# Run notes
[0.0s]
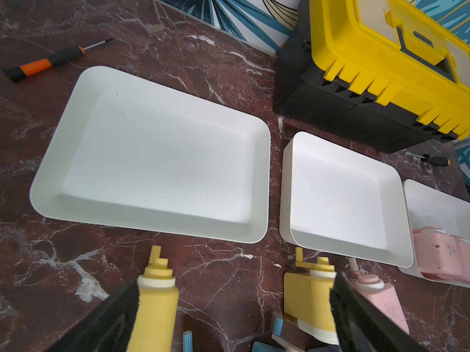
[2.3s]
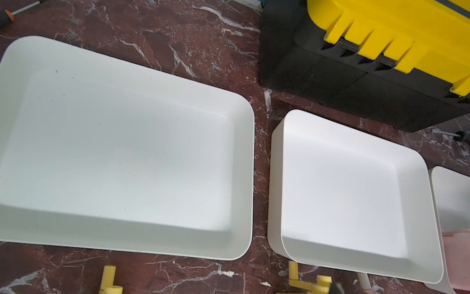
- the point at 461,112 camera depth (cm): 42
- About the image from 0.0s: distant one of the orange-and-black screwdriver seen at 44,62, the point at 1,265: orange-and-black screwdriver seen at 44,62
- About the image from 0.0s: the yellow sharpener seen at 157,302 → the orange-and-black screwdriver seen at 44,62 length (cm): 32
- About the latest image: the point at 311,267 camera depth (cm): 33
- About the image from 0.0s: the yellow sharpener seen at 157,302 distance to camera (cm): 17
